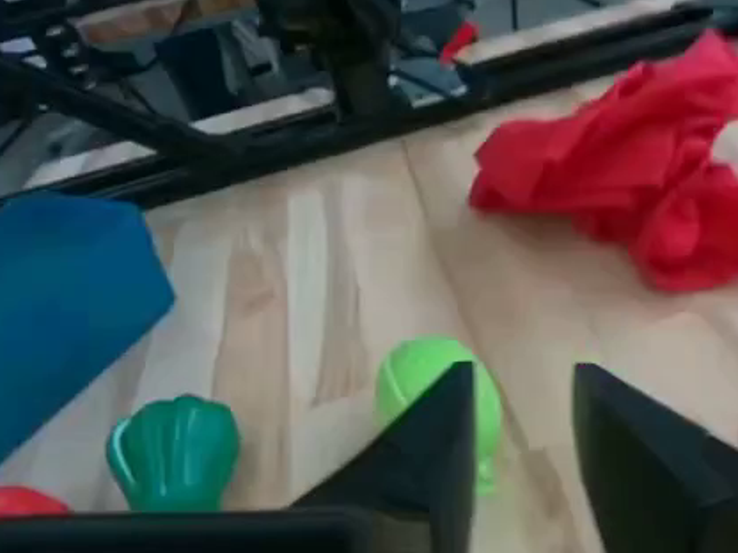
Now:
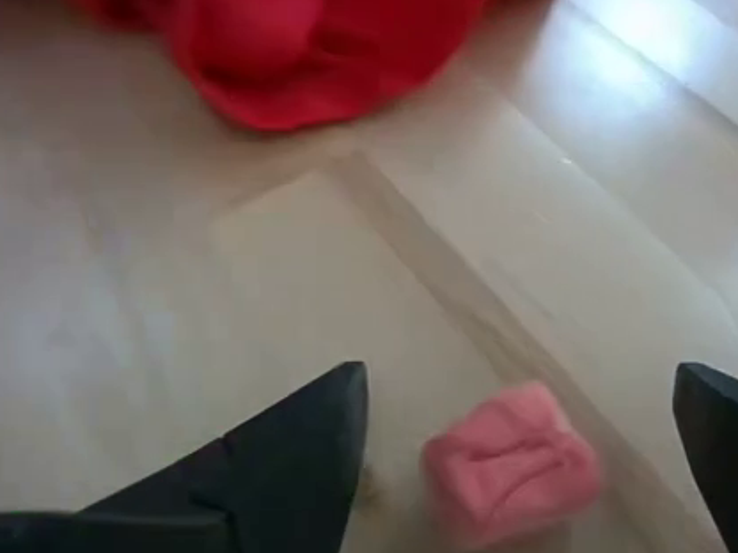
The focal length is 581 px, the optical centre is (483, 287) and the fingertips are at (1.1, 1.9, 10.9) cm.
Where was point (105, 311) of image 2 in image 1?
[597, 359]
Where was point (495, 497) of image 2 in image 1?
out of view
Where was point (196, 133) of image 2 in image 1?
[635, 289]
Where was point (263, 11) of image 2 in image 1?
[676, 237]
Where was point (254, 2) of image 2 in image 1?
[673, 233]
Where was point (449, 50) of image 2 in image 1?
out of view
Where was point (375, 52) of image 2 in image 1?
[723, 256]
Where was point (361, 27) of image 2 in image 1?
[720, 244]
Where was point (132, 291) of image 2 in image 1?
[607, 352]
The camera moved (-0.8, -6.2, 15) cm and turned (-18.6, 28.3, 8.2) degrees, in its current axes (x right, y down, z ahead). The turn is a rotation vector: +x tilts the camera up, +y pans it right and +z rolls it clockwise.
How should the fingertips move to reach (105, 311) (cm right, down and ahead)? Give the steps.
In image 1: (597, 359)
Lens distortion: small
Corrected for the turn = (597, 359) rotated by (18.6, -28.3, -8.2) degrees = (296, 168)
Parallax in x = 296 - 105 = 191 px
Pixels from centre = 296 - 483 = -187 px
Depth = (focal length * move right - pixels from centre * move ahead) / parallax = (581 * (-0.8) - (-187) * 15) / 191 = (-464.8 - (-2805)) / 191 = 2340.2 / 191 = 12.3 cm
Right of the camera = (x - centre x) * depth / focal length = (105 - 483) * 12.3 / 581 = -8.0 cm
Down from the camera = (y - centre y) * depth / focal length = (311 - 287) * 12.3 / 581 = 0.5 cm
From the fingertips = (right, down, depth) - fingertips = (-8.0, 0.5, 12.3) - (1.1, 1.9, 10.9) = (-9.1, -1.4, 1.4) cm
Between the fingers? no
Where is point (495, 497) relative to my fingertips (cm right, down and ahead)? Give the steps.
In image 1: out of view, so can't triangulate
Depth ≈ 9.2 cm
Right of the camera = (x - centre x) * depth / focal length = (495 - 483) * 9.2 / 581 = 0.2 cm
Down from the camera = (y - centre y) * depth / focal length = (497 - 287) * 9.2 / 581 = 3.3 cm
From the fingertips = (right, down, depth) - fingertips = (0.2, 3.3, 9.2) - (1.1, 1.9, 10.9) = (-0.9, 1.4, -1.7) cm
Between the fingers? yes
